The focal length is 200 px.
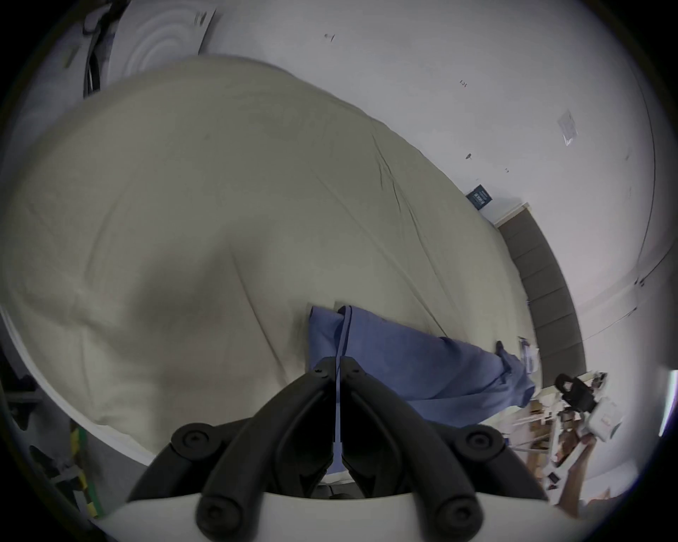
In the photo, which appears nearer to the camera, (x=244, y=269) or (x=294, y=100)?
(x=244, y=269)

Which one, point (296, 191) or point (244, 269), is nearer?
point (244, 269)

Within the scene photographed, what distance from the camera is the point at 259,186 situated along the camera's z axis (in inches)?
7.67

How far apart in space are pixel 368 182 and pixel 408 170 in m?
0.23

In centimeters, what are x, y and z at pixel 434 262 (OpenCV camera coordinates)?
(16.8, -1.6, 33.0)

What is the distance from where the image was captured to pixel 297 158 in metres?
0.24

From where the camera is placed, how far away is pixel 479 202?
111.2cm

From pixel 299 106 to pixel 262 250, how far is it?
36.7 cm

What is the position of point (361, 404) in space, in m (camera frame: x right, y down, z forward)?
(0.009, 0.053, 0.069)

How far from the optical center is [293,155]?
0.801 ft

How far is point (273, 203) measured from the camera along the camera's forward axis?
0.645 ft

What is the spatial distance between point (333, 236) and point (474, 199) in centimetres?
135.6

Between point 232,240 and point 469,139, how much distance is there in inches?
49.31

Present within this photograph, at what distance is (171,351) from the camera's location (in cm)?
10.0

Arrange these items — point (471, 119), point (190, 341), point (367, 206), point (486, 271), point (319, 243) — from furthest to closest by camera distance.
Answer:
point (471, 119) > point (486, 271) > point (367, 206) > point (319, 243) > point (190, 341)

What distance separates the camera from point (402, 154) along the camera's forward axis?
1.731 ft

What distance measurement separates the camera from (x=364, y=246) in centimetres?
24.5

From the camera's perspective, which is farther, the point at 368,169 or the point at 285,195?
the point at 368,169

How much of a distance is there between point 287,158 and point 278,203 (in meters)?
0.09

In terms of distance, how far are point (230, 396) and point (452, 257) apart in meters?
0.45

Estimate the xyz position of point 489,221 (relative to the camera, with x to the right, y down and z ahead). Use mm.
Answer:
(1047, -352, 1123)

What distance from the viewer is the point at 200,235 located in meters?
0.14

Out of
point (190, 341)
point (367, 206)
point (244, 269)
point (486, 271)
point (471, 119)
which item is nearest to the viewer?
point (190, 341)
